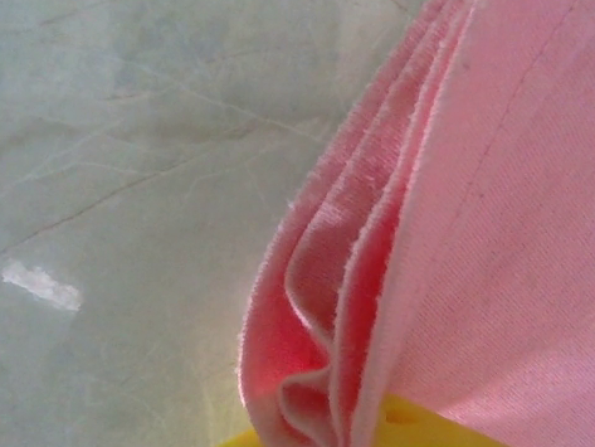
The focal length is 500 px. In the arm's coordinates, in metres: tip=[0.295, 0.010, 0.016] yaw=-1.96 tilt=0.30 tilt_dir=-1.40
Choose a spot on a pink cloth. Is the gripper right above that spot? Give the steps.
Pink cloth: pixel (516, 248)
Going straight down, the gripper lands at: (355, 421)
Gap right in the image ≈ 0.028 m
Gap up in the image ≈ 0.033 m
Image right, in the arm's axes = (cos(yaw), sin(yaw)) = (cos(-1.96), sin(-1.96)) = (-0.379, -0.925)
Image up, in the arm's axes = (-sin(yaw), cos(yaw)) = (0.925, -0.379)
Move = gap right × image right + gap up × image up = 0.028 × (-0.379, -0.925) + 0.033 × (0.925, -0.379) = (0.020, -0.038) m
New position = tip + move = (0.295, 0.010) + (0.020, -0.038) = (0.315, -0.028) m
Length of the move = √(0.020² + (-0.038)²) = 0.043 m
Lined up (within 0.02 m)? 0.043 ≥ 0.02, so no
